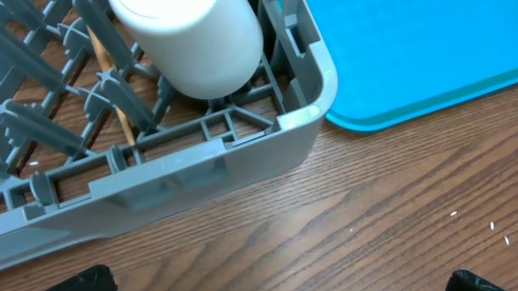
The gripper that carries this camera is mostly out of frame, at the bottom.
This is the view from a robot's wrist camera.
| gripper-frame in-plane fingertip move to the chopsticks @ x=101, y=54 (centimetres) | left by 13; up by 4 |
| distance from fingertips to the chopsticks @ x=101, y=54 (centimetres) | 22 |
